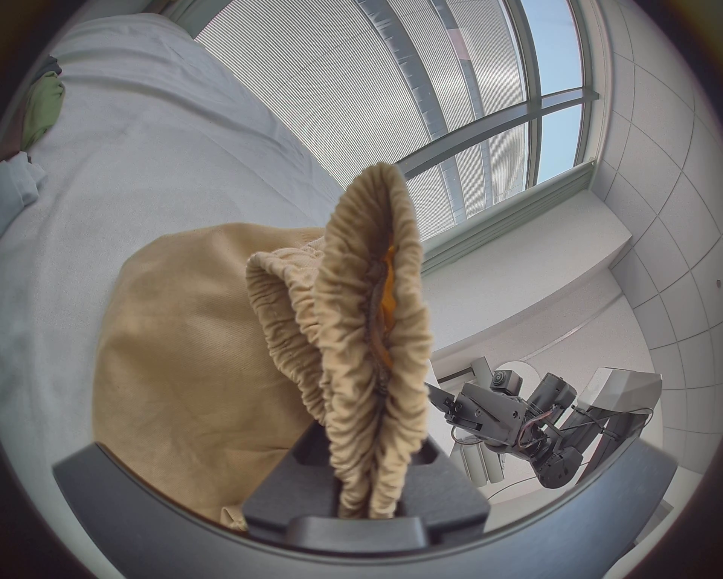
In the real scene, pixel 241,152 and pixel 491,430 are separated by 63.5 centimetres, point to point.
Of pixel 491,430 and pixel 486,239, the more distant from the viewpoint is pixel 486,239.
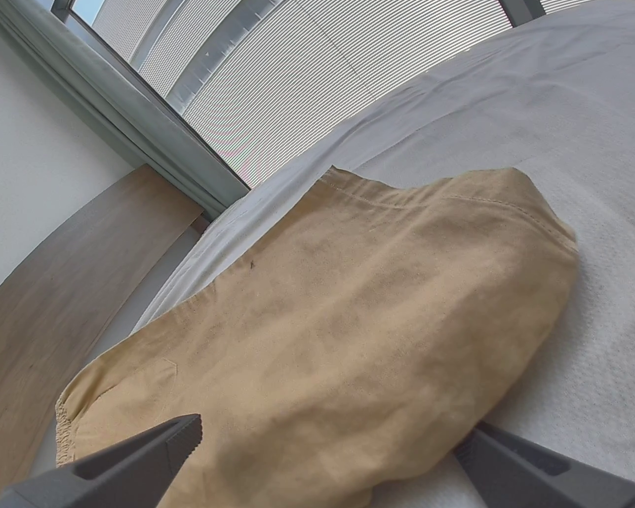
In the real scene, pixel 226,251 and pixel 171,299 are separated by 26.1 centimetres, point to point.
Of pixel 226,251 and pixel 171,299, the more distant from the viewpoint is pixel 171,299.
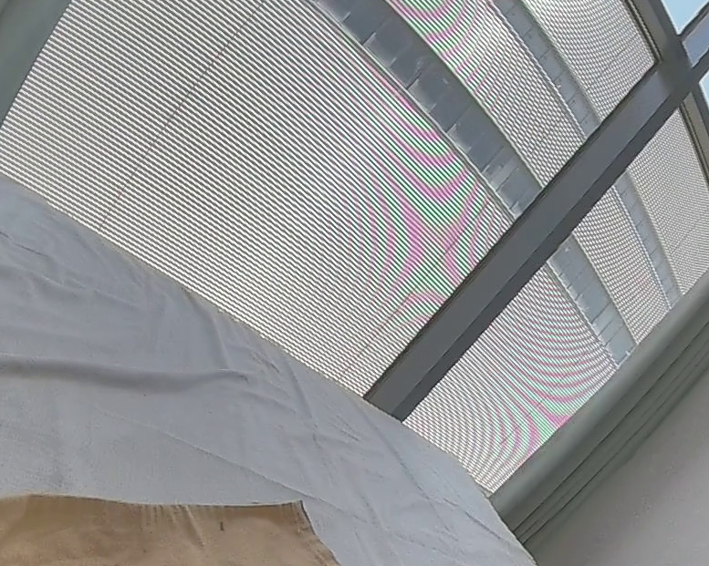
In the real scene, pixel 573,66 and pixel 422,205 are separated by 70.4 centimetres, point to point.
Of pixel 422,205 and pixel 166,177, the more distant from the viewpoint is pixel 422,205.
